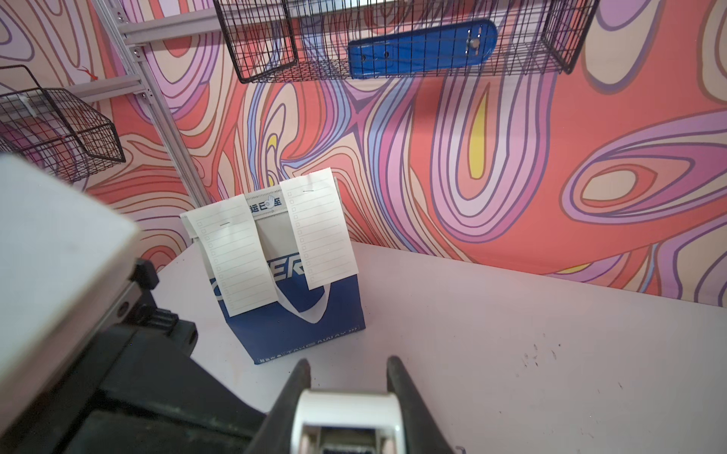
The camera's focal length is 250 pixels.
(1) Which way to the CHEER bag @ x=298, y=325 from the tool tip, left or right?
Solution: left
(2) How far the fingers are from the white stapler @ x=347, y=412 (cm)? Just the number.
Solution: 2.3
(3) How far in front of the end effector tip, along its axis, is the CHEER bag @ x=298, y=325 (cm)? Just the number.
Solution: 23.2
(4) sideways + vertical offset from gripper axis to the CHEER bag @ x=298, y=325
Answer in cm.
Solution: left by 8.6; down by 22.3
